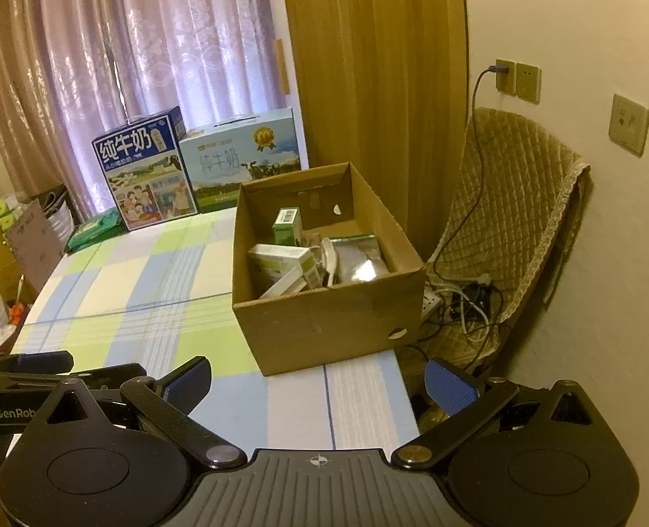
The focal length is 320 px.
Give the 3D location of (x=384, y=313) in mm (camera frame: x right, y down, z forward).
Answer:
(70, 57, 373)

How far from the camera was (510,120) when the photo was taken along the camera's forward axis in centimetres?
63.4

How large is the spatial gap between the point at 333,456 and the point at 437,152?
1036 millimetres

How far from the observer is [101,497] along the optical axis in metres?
0.034

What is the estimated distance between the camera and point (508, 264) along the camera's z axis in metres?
0.711

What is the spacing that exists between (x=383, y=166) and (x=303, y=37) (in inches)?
17.60

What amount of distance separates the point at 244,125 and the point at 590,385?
993 mm

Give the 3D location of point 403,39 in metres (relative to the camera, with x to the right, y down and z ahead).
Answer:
(0.216, -0.612, 0.719)

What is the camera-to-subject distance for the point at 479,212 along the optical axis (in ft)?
2.703

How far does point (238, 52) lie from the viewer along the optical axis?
1.310 m

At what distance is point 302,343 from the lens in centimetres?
37.9

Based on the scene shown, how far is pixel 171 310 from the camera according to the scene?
0.534m

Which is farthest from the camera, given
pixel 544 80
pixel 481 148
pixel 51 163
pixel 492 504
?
pixel 51 163

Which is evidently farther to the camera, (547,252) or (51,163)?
(51,163)

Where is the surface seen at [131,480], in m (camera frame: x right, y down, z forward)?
(-0.033, 0.037, 0.040)

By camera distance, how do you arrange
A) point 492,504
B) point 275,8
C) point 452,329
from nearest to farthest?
point 492,504 < point 452,329 < point 275,8

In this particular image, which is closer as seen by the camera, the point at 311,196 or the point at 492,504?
the point at 492,504

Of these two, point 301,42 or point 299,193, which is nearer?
point 299,193

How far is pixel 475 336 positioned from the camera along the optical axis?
0.787 m

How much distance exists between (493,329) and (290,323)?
0.621 m

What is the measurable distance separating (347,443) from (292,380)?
114mm

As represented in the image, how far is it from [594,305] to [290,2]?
3.248 ft

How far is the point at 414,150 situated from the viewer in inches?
36.62
